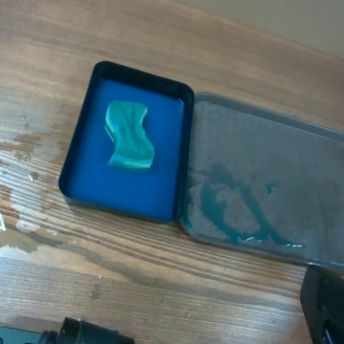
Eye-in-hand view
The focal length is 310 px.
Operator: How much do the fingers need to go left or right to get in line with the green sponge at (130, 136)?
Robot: 2.8 cm left
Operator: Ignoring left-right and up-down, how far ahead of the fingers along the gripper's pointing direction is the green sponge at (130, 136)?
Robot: 40.3 cm
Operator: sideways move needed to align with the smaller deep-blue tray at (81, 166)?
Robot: 10.3 cm left
